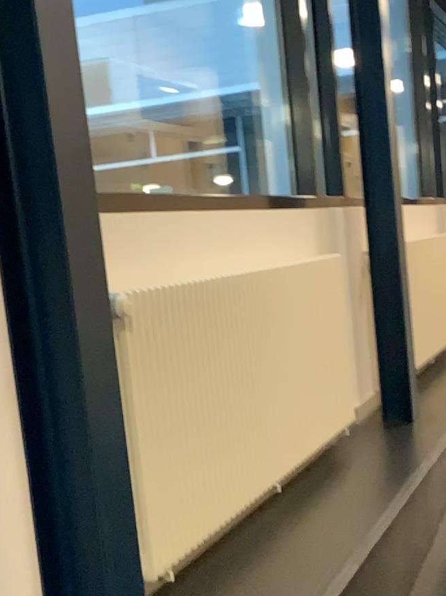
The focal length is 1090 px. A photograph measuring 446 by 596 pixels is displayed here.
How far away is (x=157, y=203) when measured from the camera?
3259mm

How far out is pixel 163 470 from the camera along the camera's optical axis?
2.86m

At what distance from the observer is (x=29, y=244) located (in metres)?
2.19

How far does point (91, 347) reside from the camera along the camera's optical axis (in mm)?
2170

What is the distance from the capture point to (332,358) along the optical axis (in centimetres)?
447

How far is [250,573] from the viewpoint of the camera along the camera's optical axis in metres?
3.05

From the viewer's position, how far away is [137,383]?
9.12 feet

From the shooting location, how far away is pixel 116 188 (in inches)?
121

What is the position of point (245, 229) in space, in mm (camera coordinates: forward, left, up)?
(4019, -82, 247)

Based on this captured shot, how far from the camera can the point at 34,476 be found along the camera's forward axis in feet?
7.15
